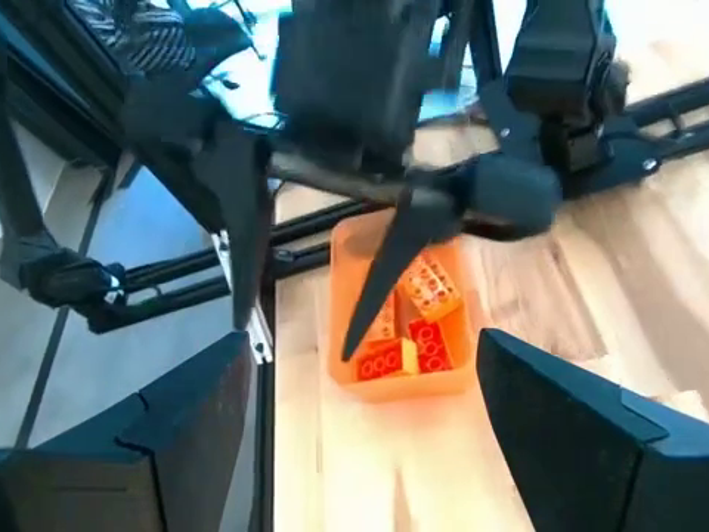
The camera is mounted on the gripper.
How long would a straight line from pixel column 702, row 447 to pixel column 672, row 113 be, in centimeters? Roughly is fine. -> 55 centimetres.
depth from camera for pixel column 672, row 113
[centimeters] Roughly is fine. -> 50 centimetres.
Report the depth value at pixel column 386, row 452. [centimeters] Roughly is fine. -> 43 centimetres.
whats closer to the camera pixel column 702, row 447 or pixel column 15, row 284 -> Pixel column 702, row 447.
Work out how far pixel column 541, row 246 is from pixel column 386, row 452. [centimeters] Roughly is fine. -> 25 centimetres.
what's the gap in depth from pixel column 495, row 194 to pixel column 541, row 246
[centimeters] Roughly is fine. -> 30 centimetres.
